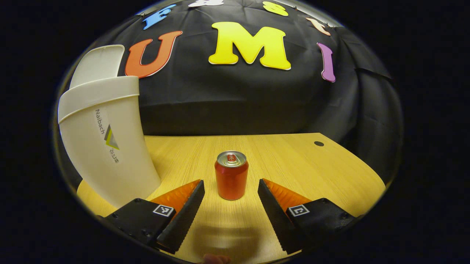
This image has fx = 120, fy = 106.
* **true width of the can at (231, 176):** 5 centimetres
* **the can at (231, 176) z distance from camera:** 17 centimetres
